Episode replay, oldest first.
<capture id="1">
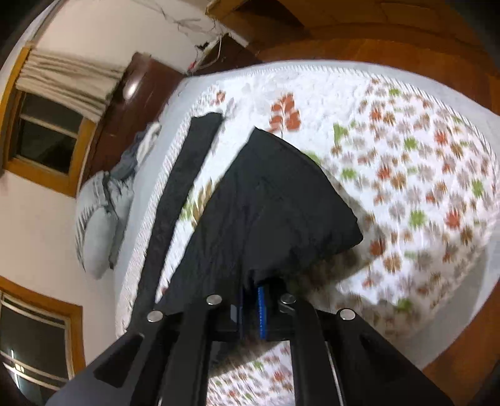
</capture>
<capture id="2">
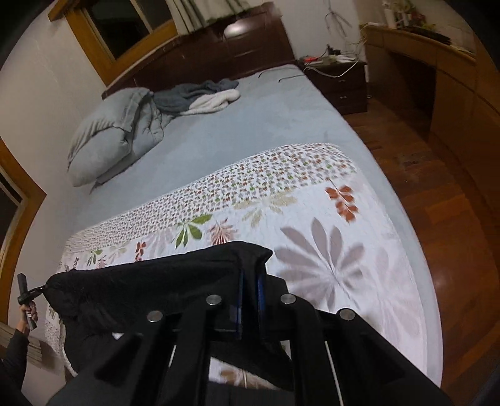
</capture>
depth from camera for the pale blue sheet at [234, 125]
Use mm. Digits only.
759
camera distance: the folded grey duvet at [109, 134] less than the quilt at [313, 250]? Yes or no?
no
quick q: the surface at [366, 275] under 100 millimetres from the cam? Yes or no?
no
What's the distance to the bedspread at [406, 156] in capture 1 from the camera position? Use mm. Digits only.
99
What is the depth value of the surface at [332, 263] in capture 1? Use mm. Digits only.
136
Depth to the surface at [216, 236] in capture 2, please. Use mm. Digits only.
443
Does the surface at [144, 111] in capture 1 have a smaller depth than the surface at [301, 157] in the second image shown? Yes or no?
no
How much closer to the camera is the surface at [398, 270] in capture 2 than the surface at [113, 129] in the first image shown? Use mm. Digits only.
1164
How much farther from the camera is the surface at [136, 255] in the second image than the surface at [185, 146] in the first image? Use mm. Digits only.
83
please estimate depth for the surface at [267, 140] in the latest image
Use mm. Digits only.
599
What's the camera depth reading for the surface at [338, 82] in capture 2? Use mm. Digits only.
1105
